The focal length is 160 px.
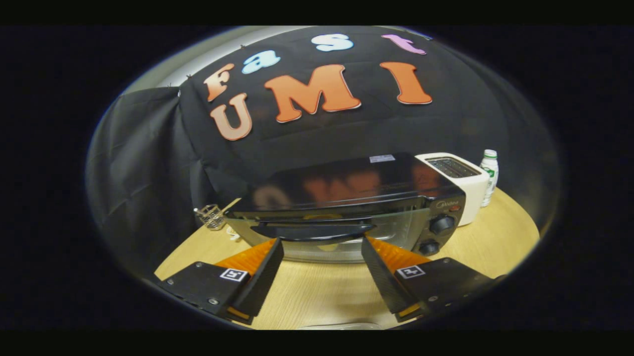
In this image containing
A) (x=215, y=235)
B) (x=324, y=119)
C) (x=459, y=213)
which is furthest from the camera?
(x=324, y=119)

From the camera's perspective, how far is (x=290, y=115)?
2.378 feet

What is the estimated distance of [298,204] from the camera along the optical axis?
8.50 inches

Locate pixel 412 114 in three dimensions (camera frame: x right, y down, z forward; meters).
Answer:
(0.428, -0.337, 0.595)

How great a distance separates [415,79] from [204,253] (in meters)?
1.168

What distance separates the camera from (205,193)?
3.211 feet

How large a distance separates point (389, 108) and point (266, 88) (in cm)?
59.3

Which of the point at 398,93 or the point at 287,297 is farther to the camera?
the point at 398,93

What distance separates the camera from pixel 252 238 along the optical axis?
0.258 meters

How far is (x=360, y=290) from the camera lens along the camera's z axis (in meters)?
0.201

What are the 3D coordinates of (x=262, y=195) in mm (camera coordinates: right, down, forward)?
(-103, 36, 292)

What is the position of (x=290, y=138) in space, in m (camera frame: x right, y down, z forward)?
(-0.134, -0.227, 0.785)

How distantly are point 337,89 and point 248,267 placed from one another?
0.758 m

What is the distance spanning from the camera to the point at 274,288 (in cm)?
24.3

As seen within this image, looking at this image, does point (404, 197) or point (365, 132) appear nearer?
point (404, 197)

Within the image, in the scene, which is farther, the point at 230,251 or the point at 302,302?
the point at 230,251

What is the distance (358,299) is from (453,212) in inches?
8.19

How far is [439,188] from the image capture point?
0.160 meters

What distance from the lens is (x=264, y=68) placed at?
2.021 ft

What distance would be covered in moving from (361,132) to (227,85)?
0.816 metres

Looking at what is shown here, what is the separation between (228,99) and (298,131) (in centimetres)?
49.3

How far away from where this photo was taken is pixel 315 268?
27.4 centimetres

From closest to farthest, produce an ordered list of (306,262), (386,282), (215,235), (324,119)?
(386,282) < (306,262) < (215,235) < (324,119)
